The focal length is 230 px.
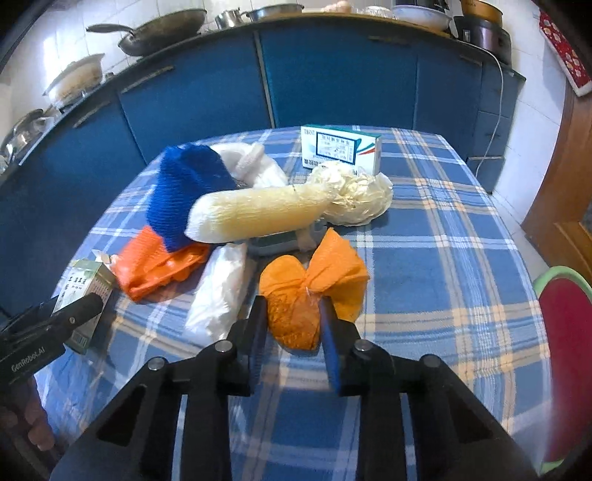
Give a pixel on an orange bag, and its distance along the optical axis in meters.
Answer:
(155, 263), 0.155 meters

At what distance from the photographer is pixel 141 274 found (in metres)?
0.152

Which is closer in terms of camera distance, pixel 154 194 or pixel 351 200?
pixel 154 194

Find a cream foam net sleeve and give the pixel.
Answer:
(259,211)

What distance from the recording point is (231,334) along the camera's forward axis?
9.0cm

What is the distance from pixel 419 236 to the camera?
0.165 meters

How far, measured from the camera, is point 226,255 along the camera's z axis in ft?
0.444

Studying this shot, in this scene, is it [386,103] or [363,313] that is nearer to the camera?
[363,313]

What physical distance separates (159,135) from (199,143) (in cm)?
20.9

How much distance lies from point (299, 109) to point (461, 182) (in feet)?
1.520

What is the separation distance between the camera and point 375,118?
1.896 ft

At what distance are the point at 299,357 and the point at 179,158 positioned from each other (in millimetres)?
130

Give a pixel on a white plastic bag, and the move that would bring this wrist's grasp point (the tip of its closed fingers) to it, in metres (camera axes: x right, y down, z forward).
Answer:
(218, 292), offset (-0.045, -0.008, -0.003)

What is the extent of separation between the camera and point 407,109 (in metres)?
0.563

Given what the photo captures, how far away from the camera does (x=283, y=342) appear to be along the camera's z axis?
11.5 cm

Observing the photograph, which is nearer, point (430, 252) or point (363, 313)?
point (363, 313)

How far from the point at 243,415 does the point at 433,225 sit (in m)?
0.200

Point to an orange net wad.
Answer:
(314, 292)

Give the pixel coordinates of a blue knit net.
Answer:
(185, 192)

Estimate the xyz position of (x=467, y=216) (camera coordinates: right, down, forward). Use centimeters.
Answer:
(16.8, -2.7, 17.1)

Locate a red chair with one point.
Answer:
[566,351]

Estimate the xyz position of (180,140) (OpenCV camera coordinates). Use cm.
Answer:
(-30.0, -27.8, 50.6)

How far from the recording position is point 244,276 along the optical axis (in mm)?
138
